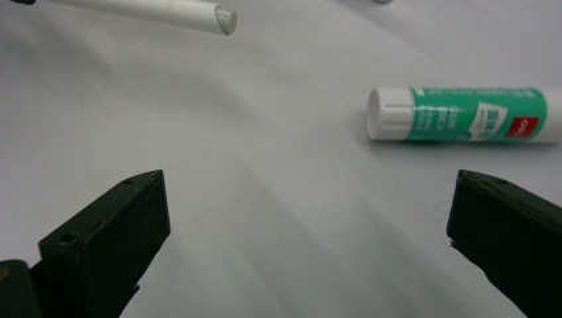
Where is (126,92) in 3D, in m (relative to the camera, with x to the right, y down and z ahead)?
(-0.089, -0.039, 0.166)

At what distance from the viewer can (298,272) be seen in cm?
11.7

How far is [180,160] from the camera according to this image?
143mm

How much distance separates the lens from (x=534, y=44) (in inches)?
6.90

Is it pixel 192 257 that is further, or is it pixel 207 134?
pixel 207 134

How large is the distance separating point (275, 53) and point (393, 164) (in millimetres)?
97

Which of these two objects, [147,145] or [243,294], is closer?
[243,294]

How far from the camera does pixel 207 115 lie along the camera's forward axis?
15.6 cm

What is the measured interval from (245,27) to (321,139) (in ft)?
0.324

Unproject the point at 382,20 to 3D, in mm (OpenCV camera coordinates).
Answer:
(67, -91, 189)

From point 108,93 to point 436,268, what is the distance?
190mm

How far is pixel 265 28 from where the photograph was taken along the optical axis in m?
0.189

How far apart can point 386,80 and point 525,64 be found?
0.084 metres

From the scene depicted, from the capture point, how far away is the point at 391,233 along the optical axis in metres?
0.124

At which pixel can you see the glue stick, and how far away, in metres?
(463, 114), 0.125 metres

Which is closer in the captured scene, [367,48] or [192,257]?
[192,257]

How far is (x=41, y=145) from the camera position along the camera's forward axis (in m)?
0.150

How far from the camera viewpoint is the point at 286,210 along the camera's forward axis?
13.0 cm
